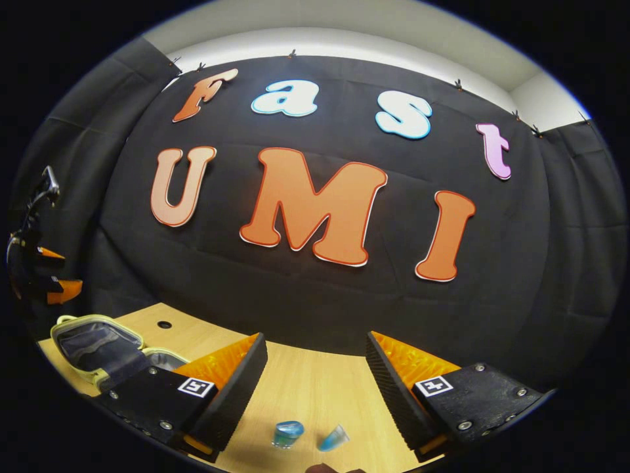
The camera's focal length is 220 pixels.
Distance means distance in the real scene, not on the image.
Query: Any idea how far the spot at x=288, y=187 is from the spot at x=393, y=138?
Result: 34.6 centimeters.
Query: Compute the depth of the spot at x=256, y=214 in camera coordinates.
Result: 57.4 centimeters.
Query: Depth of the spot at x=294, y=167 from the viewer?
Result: 56.0 centimeters.
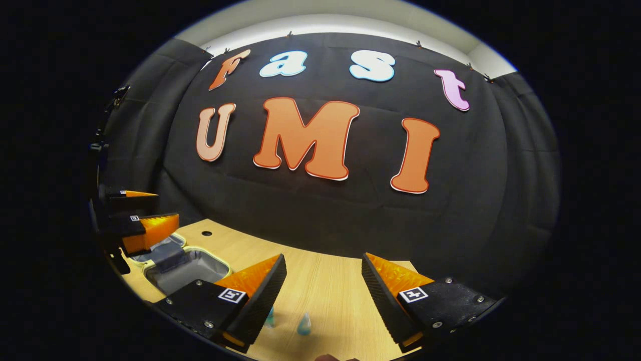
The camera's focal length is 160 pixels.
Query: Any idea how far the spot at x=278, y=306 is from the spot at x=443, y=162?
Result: 77.0 centimeters.
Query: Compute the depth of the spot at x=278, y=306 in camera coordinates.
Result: 34.2 centimeters.
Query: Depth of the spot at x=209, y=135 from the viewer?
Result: 59.3 centimeters.
